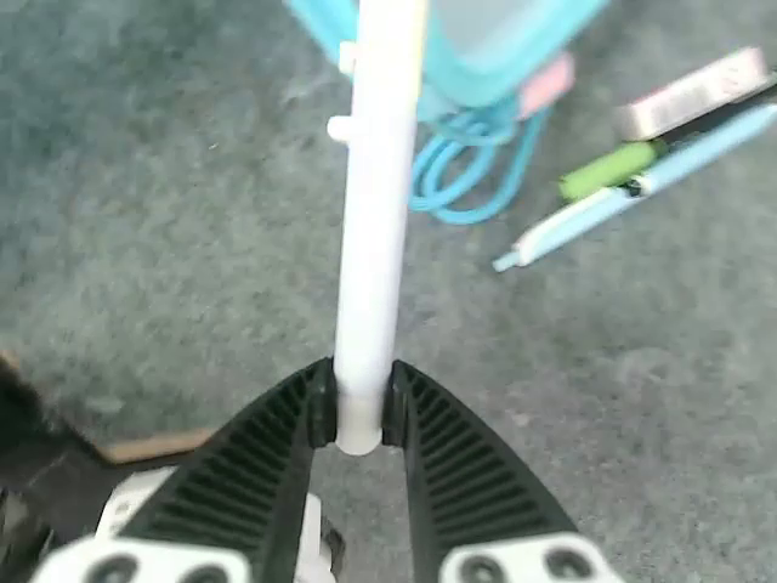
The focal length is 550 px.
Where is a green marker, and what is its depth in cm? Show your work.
Position in the image: (613, 169)
Edges: (563, 195), (663, 143)
Size in the image = sqrt((663 - 563)**2 + (195 - 143)**2) = 113 px
Real size ~ 4.8 cm
Distance from the camera = focal length * real size / size in the image = 550 * 4.8 / 113 = 23.4 cm
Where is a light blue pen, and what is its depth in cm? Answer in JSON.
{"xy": [576, 219], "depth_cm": 24.0}
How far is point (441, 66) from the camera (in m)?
0.143
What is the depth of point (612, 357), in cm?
25.9
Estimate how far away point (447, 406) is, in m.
0.115
